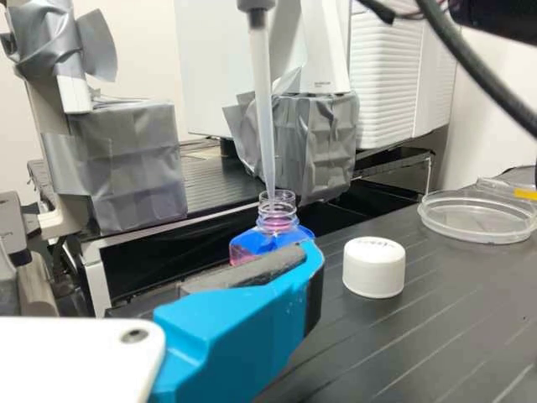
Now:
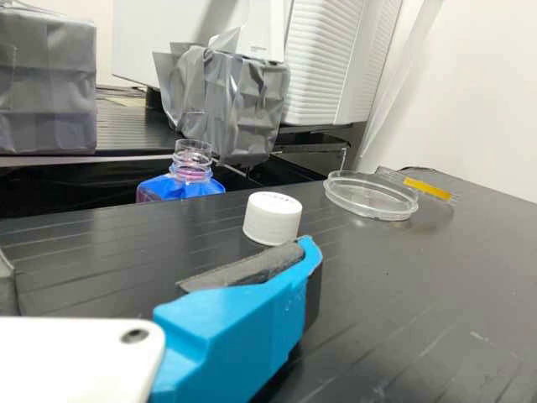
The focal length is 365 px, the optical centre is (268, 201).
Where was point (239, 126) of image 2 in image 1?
[315, 163]
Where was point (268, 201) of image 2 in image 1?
[366, 248]
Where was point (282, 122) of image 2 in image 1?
[357, 148]
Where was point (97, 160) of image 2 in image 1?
[190, 222]
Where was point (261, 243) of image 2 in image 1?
[365, 296]
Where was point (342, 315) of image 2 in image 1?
[484, 384]
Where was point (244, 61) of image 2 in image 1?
[311, 100]
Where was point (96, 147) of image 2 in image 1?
[188, 211]
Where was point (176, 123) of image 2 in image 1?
[253, 169]
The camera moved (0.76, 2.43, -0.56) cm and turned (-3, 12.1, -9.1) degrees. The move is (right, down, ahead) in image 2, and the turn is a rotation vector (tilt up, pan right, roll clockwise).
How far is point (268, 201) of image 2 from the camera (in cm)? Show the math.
Match in image 1: (366, 248)
Lens distortion: small
With the camera's turn undone = (366, 248) rotated by (3, -12.1, 9.1) degrees = (280, 236)
Parallax in y = 236 − 201 = 35 px
Pixels from centre = 236 − 201 = 35 px
Depth = (focal length × move down − pixels from centre × move ahead) / parallax = (365 × 2.43 − 35 × (-0.56)) / 35 = (886.95 − (-19.6)) / 35 = 906.55 / 35 = 25.9 cm
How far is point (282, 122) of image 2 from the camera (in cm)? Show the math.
Match in image 1: (357, 148)
Lens distortion: small
With the camera's turn undone = (357, 148) rotated by (3, -12.1, 9.1) degrees = (287, 139)
Parallax in y = 139 − 122 = 17 px
Pixels from centre = 139 − 201 = -62 px
Depth = (focal length × move down − pixels from centre × move ahead) / parallax = (365 × 2.43 − (-62) × (-0.56)) / 17 = (886.95 − 34.72) / 17 = 852.23 / 17 = 50.1 cm
